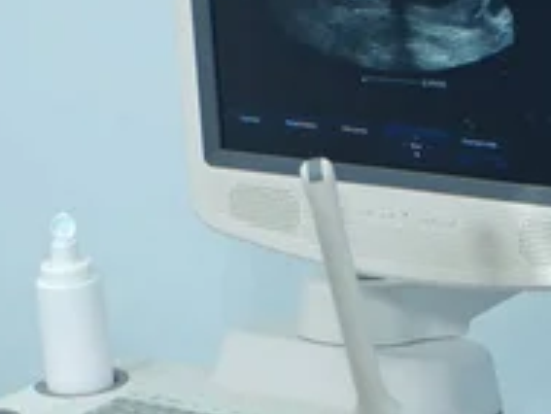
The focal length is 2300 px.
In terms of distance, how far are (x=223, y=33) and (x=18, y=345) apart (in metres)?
0.71

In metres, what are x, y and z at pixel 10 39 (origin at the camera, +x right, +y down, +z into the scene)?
(-0.25, -0.16, 2.13)

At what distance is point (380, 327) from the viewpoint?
1561 mm

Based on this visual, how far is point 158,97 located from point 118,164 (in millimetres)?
79

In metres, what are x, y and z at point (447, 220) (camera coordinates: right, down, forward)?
(0.11, 0.01, 1.48)

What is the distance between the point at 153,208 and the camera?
206 cm

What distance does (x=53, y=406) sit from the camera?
162 cm

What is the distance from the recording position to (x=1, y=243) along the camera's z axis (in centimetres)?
218

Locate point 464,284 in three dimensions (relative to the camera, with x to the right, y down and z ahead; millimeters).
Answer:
(120, 49, 1482)

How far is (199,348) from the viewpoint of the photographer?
2.06m

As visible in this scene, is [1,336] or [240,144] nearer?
[240,144]

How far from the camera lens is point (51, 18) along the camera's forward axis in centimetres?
210

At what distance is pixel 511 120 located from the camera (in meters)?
1.45

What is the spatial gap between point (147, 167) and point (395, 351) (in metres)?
0.54

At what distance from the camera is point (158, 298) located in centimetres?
207

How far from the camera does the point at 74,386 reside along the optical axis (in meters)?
1.64

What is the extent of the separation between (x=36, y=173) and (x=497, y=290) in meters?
0.73

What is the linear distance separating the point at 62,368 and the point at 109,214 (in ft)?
1.52

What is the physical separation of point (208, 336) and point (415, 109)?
61 centimetres

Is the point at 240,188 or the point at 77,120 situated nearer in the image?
the point at 240,188
